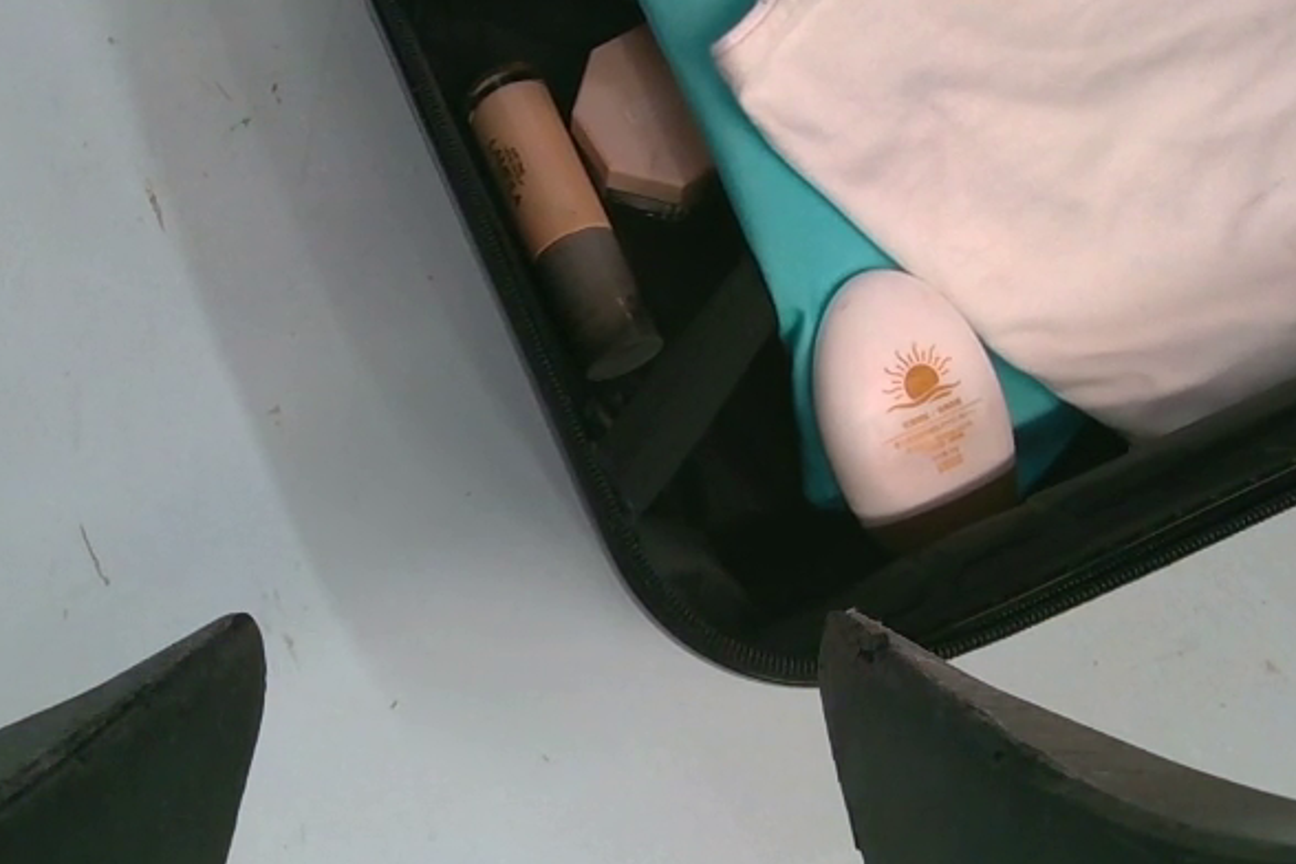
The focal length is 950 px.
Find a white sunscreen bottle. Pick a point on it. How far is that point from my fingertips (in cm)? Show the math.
Where the fingertips would meet: pixel (541, 632), depth ~ 14.9 cm
White sunscreen bottle: pixel (906, 389), depth ~ 29.3 cm
Forward = object depth - fingertip depth = 29.3 - 14.9 = 14.4 cm
Right of the fingertips ~ 11.2 cm
Down from the fingertips ~ -5.8 cm
Total distance = sqrt(forward**2 + right**2 + down**2) = sqrt(14.4**2 + 11.2**2 + (-5.8)**2) = 19.1 cm
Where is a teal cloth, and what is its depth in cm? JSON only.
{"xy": [810, 245], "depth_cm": 29.6}
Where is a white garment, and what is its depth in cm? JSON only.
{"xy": [1160, 164], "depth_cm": 30.2}
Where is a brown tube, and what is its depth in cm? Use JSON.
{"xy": [556, 208], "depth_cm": 33.3}
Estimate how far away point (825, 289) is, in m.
0.299
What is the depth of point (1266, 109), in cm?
30.0
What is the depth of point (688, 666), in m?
0.331
